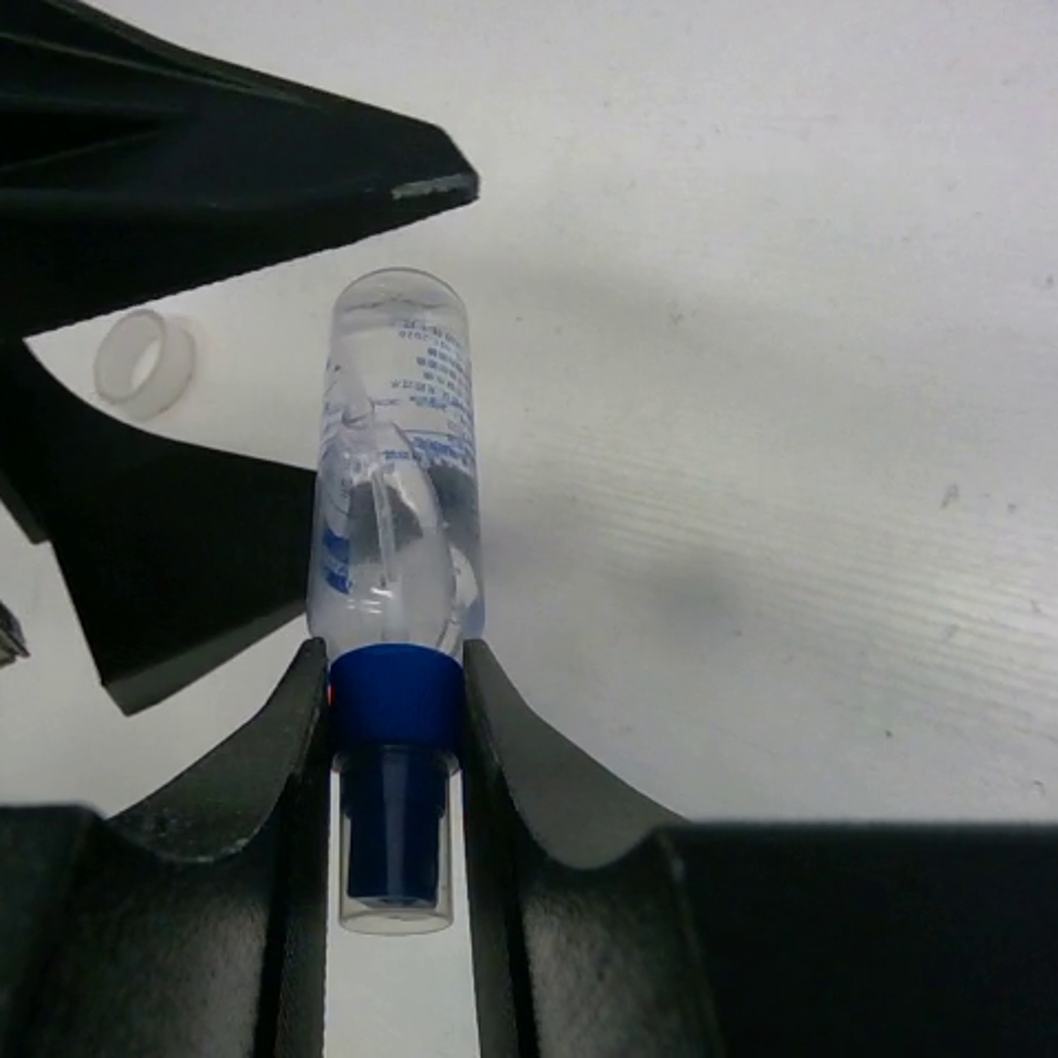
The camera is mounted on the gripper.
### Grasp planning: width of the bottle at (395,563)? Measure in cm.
2.9 cm or so.

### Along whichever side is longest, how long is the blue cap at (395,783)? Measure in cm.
Best guess, 2.2 cm.

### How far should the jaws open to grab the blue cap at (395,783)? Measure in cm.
My estimate is 1.3 cm.

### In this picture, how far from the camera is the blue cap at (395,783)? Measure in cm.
About 12.5 cm from the camera.

